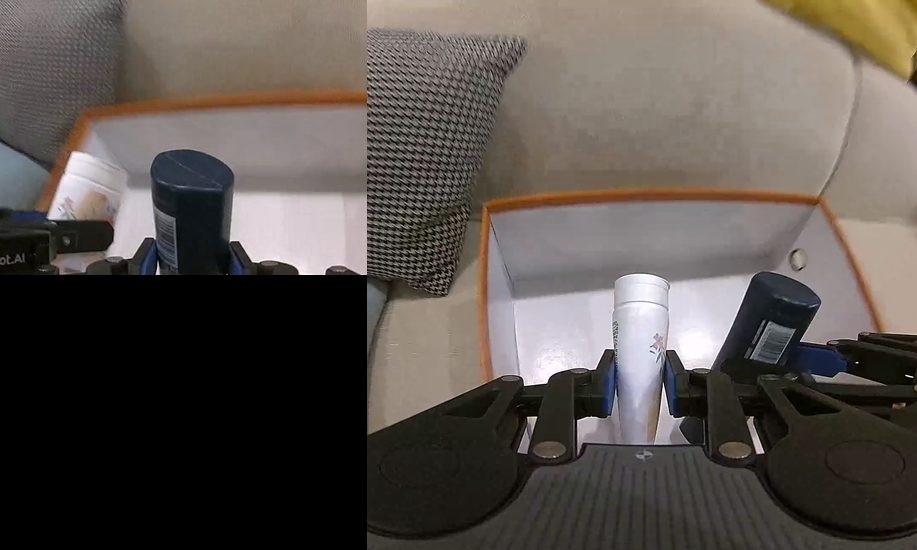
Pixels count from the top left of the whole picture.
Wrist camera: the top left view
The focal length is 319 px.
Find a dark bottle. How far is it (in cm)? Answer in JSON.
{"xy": [191, 225], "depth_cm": 10.7}
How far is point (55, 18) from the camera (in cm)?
30.7
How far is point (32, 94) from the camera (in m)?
0.332
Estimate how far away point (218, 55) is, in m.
0.313
